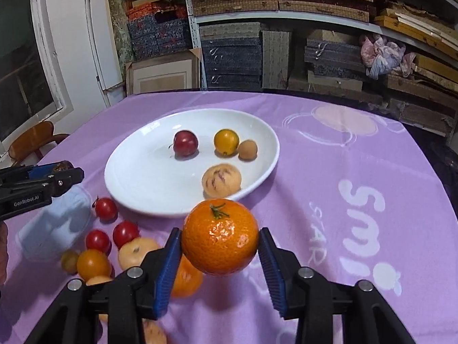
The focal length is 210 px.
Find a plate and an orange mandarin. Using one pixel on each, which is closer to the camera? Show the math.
Plate: at (142, 182), depth ≈ 28.5 cm
Orange mandarin: at (220, 237), depth ≈ 10.2 cm
Comparison: 10.2 < 28.5
Closer: orange mandarin
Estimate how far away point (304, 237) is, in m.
0.191
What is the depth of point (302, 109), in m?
0.439
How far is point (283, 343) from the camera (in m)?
0.125
